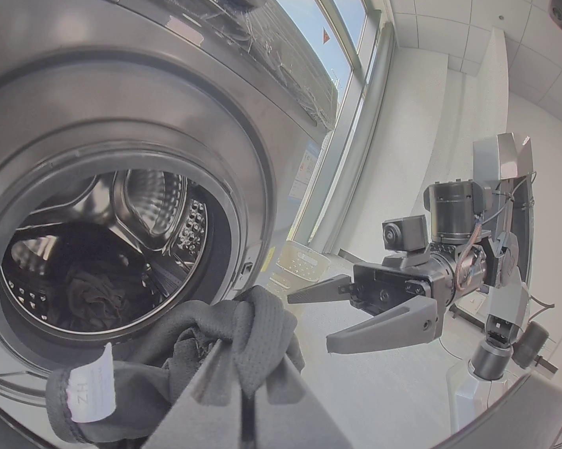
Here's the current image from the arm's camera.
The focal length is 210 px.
How much deeper does the surface at (x=365, y=111) sit in the image than the surface at (x=208, y=115)?
A: 298 centimeters
B: 174 centimeters
C: 509 centimeters
D: 870 centimeters

B

Give me the range from the camera to the surface at (x=391, y=285).
A: 10 centimeters
B: 6 centimeters
C: 4 centimeters
D: 17 centimeters

D

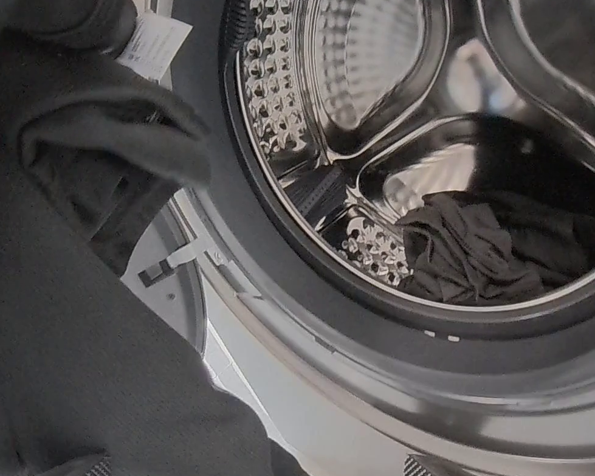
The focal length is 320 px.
How much deeper does the perforated steel drum at (x=493, y=75) sit in the image than the surface at (x=350, y=395)?
A: 3 centimeters
B: 5 centimeters
C: 8 centimeters
D: 15 centimeters

B

Give me the range from the camera to the surface at (x=379, y=445).
A: 17 centimeters
B: 26 centimeters
C: 11 centimeters
D: 40 centimeters

B

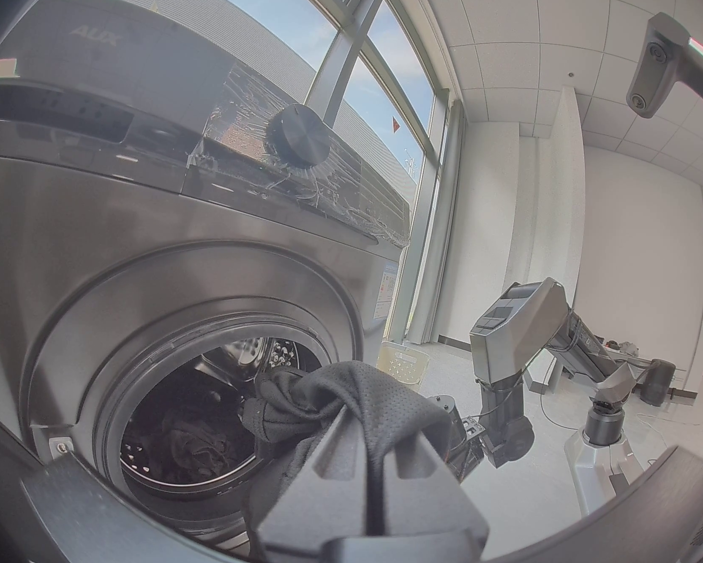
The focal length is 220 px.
How much deeper does the surface at (x=519, y=109) sit in the image than the surface at (x=355, y=80)?
A: 156 centimeters
B: 72 centimeters

B

Give me the range from the camera to the surface at (x=359, y=106).
A: 68 centimeters
B: 109 centimeters
C: 43 centimeters

B

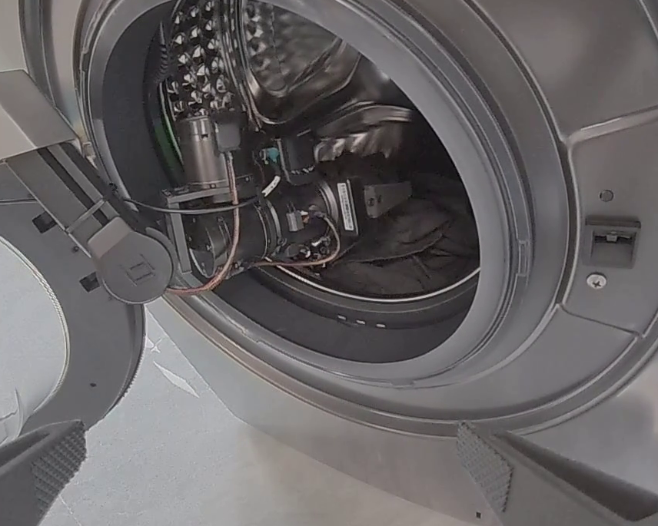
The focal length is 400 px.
How much deeper does the surface at (x=244, y=330) sit in the image than the surface at (x=91, y=127)?
A: 11 centimeters
B: 3 centimeters
C: 6 centimeters

A

Give me the range from the camera to the surface at (x=104, y=254).
A: 25 centimeters
B: 49 centimeters

A

